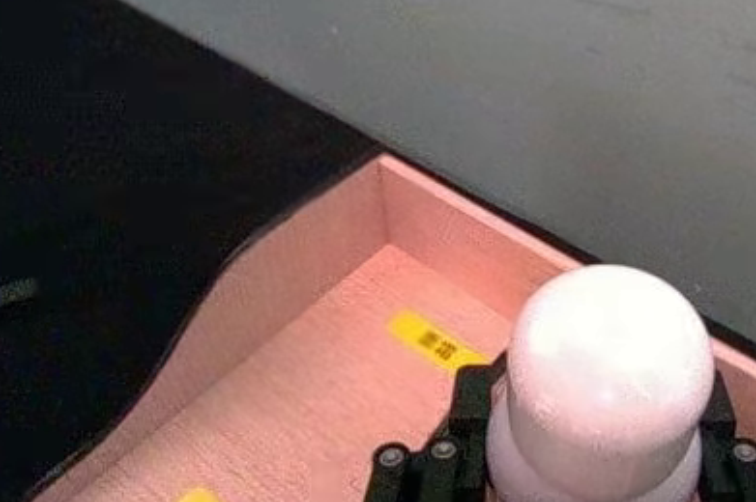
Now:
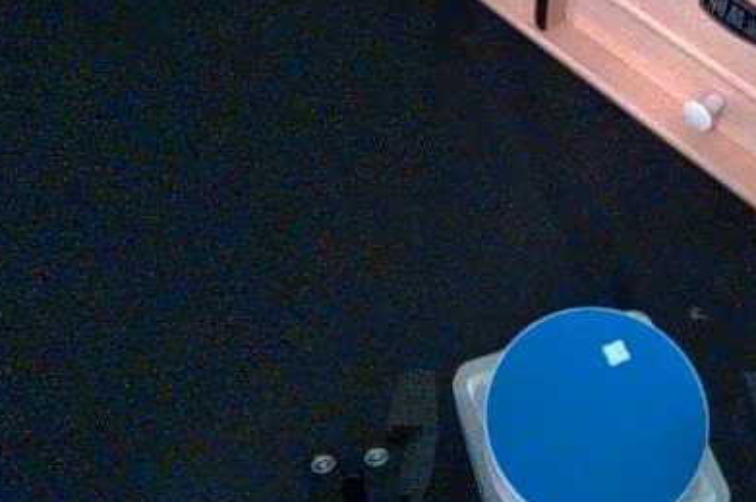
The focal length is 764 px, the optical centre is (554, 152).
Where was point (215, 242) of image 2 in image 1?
out of view
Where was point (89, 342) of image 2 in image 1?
out of view
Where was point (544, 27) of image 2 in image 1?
out of view
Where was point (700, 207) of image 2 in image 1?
out of view
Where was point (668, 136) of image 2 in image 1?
out of view
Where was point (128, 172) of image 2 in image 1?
out of view
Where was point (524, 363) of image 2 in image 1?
out of view
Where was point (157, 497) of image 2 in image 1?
out of view
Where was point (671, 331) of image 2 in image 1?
out of view
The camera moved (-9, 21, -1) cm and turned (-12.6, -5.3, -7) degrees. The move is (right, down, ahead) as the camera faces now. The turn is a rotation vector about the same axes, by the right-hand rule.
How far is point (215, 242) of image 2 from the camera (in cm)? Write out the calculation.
Match in image 1: out of view, so can't triangulate
Estimated depth ≈ 26.4 cm
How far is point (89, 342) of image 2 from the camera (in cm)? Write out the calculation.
Match in image 1: out of view, so can't triangulate
Estimated depth ≈ 24.2 cm
